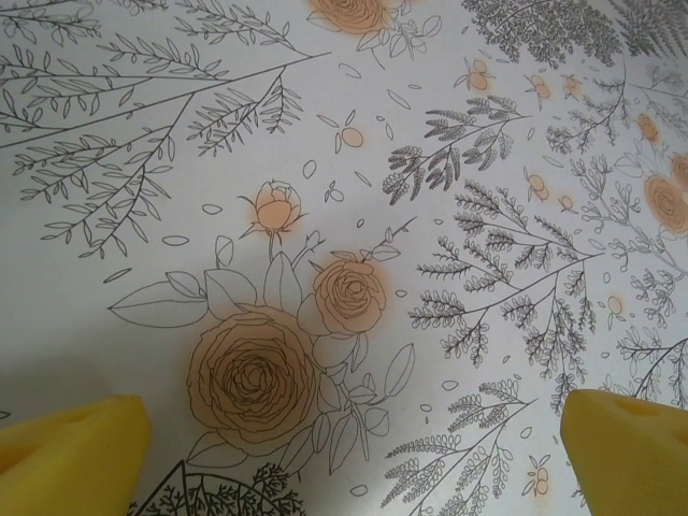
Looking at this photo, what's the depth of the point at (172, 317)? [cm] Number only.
12
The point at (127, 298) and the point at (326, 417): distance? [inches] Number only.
3
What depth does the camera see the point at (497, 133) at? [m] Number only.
0.21
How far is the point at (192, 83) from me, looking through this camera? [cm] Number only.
15
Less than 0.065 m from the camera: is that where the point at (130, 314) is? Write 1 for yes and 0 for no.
0
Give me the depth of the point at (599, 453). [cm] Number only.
8
